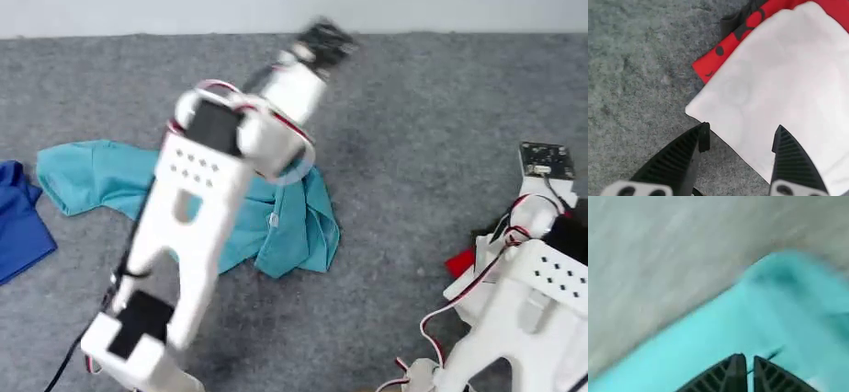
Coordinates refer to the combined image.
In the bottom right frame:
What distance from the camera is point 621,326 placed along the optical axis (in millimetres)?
318

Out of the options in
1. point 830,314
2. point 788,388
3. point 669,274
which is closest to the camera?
point 788,388

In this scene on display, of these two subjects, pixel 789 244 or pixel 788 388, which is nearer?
pixel 788 388

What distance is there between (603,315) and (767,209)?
0.529 ft

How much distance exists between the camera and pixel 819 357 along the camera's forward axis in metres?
0.272

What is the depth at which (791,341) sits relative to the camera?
0.915ft

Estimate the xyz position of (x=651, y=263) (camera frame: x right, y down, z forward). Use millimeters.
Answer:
(-54, -25, 319)

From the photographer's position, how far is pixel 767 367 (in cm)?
12.5

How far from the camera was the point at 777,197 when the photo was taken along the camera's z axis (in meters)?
0.298

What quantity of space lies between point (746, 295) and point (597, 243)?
0.137 meters

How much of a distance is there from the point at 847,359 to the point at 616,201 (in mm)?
232

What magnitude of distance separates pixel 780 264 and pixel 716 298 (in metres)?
0.057

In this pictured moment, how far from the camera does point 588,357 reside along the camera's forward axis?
1.057ft

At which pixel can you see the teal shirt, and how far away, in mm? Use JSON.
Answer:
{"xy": [837, 330], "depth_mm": 270}

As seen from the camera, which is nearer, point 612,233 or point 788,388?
point 788,388

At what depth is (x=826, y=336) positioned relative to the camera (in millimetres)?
272

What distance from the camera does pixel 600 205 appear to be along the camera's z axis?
1.114ft

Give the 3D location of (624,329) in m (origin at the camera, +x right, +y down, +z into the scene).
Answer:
(-0.076, 0.029, 0.317)
